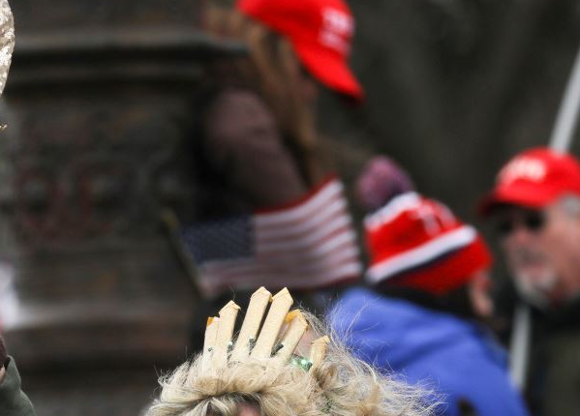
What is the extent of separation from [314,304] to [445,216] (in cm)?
83

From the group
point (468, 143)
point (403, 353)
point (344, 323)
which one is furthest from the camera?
point (468, 143)

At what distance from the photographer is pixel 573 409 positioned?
12.6m

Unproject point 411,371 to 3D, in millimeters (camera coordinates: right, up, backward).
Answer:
(334, -450, -10718)

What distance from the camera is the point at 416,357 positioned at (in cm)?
1084

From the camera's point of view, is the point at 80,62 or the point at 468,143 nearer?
the point at 80,62

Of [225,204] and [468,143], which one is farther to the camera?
[468,143]

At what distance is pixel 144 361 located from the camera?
1207cm

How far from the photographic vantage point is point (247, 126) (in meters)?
11.6

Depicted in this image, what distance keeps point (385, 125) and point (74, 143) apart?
547 inches

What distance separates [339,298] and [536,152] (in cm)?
220

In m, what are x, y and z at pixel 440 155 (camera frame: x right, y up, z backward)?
(0.98, 0.35, -25.51)

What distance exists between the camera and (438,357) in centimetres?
1083

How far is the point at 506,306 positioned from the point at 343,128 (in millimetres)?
13521

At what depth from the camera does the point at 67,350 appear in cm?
1205

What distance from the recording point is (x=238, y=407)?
6783 mm

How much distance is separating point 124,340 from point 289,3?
46.3 inches

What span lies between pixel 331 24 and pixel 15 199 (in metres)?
1.24

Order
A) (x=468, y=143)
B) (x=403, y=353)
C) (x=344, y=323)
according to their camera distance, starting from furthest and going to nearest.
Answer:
1. (x=468, y=143)
2. (x=403, y=353)
3. (x=344, y=323)

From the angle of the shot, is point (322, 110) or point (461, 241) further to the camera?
point (322, 110)

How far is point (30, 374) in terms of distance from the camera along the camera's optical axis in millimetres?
12301

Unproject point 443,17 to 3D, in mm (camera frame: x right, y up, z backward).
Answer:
(1171, 1447, -29633)

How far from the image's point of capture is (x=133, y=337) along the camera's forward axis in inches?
473
